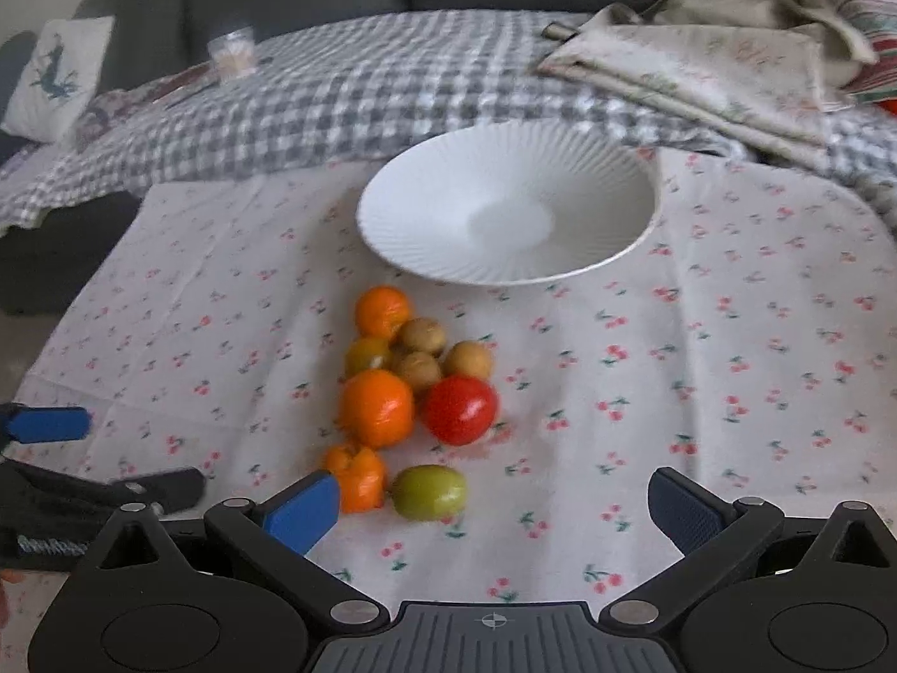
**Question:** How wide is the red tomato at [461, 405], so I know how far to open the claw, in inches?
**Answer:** around 1.5 inches

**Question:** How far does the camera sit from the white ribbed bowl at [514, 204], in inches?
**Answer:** around 14.5 inches

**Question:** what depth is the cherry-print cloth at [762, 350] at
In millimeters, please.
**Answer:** around 265 millimeters

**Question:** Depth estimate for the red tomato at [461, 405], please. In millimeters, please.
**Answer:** around 231 millimeters

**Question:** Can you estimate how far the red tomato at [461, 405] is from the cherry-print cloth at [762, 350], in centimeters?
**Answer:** around 18.8 centimeters

